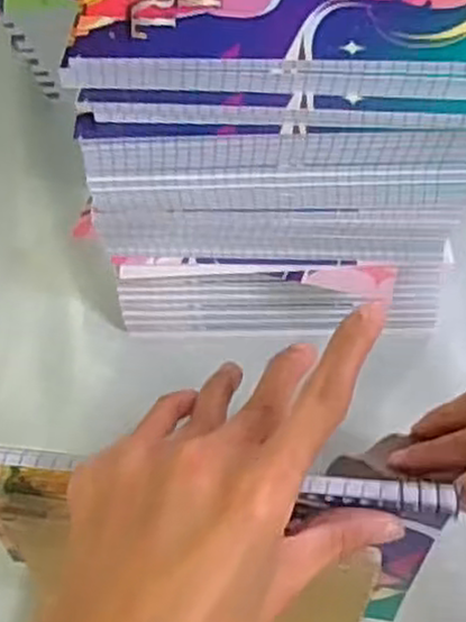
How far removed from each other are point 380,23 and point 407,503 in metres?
0.215

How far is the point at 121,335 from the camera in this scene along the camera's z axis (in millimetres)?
516

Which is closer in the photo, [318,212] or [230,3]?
[230,3]

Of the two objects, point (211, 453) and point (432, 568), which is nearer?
point (211, 453)

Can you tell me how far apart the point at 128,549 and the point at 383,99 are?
23.0 centimetres

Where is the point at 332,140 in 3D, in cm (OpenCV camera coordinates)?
(4.8, -8.1, 38.2)

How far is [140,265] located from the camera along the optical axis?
474mm

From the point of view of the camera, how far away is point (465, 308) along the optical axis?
0.525m

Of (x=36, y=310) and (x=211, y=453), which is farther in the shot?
(x=36, y=310)

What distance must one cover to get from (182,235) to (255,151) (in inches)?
3.27

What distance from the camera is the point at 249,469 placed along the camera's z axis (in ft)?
0.802

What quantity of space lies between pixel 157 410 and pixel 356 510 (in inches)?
3.30

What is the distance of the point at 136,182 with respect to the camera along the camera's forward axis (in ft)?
1.335

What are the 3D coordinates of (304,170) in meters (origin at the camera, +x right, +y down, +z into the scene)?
(0.036, -0.070, 0.398)

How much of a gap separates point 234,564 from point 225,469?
0.091 feet

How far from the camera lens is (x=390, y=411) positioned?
47.2 cm

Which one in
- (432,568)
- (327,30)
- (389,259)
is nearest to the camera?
(327,30)

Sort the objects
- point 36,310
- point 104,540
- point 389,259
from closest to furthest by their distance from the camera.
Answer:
point 104,540
point 389,259
point 36,310

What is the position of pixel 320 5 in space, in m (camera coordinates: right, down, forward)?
(0.041, -0.144, 0.376)

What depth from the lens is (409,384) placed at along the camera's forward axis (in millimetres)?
488

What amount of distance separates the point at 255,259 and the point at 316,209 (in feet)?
0.192

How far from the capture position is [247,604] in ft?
0.804

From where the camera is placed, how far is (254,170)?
0.398 metres
